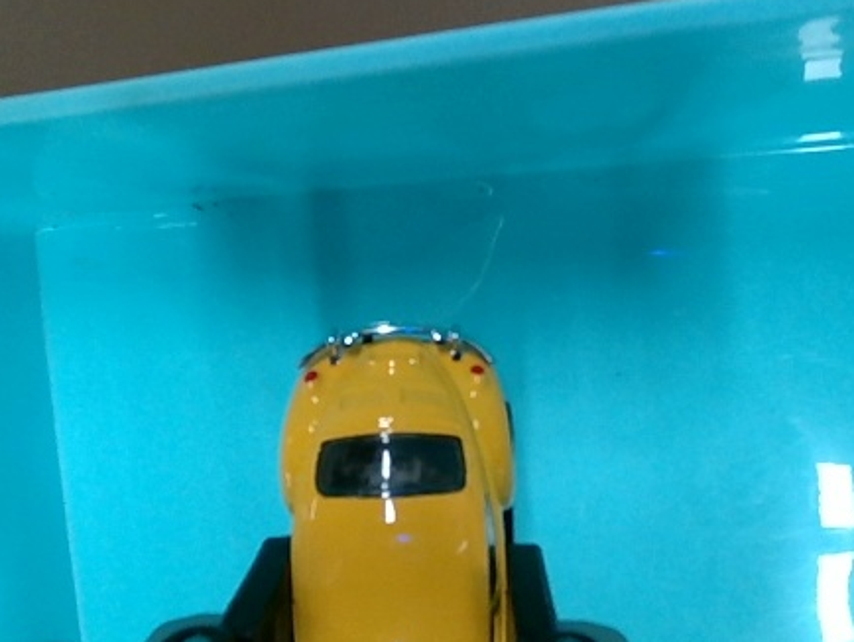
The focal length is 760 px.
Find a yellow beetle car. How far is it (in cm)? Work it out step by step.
Position in the image: (398, 444)
Edge pixels: (292, 551), (505, 549)
Size in the image = sqrt((505 - 292)**2 + (551 - 549)**2) = 213 px
Actual size ~ 4.0 cm
Depth = focal length * actual size / size in the image = 760 * 4.0 / 213 = 14.3 cm
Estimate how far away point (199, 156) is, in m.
0.157
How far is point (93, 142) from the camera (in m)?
0.139
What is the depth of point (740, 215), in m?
0.184
